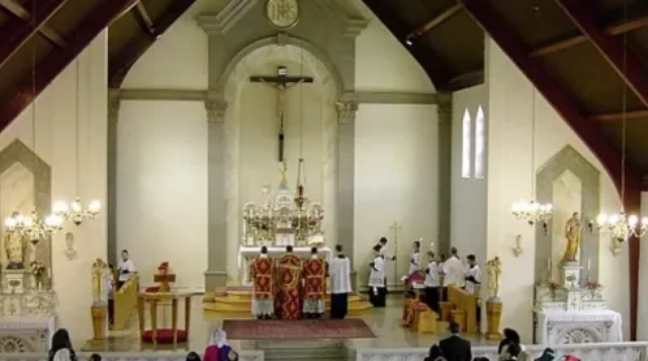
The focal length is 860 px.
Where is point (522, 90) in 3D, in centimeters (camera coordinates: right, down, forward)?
(438, -199, 1910)

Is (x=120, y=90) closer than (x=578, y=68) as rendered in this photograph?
No

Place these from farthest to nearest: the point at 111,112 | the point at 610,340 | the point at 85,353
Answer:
the point at 111,112 → the point at 610,340 → the point at 85,353

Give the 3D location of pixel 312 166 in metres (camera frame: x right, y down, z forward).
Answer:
(-0.33, -0.42, 25.25)

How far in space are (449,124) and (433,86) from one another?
1.16m

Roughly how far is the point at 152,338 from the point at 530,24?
33.3 feet

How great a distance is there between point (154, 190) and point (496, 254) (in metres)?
9.40

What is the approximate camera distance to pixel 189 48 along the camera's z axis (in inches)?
913

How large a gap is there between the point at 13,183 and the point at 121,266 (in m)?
3.89

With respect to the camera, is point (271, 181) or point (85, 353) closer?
point (85, 353)

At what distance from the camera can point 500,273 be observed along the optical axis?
19.0 metres

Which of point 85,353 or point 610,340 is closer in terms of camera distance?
point 85,353

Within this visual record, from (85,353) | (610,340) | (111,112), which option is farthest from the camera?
(111,112)

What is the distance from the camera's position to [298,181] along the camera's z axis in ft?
82.2

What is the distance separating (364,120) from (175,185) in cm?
556

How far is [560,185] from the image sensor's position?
63.7 feet

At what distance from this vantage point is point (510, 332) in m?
12.6

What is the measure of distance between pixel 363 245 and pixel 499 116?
6.60 metres

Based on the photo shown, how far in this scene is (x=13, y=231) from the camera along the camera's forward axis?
16889 mm

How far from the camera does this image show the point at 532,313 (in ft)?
63.2

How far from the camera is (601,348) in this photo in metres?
16.6

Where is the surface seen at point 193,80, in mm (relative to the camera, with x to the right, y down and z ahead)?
(-3546, -2717, 23232)

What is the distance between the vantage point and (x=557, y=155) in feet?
63.2
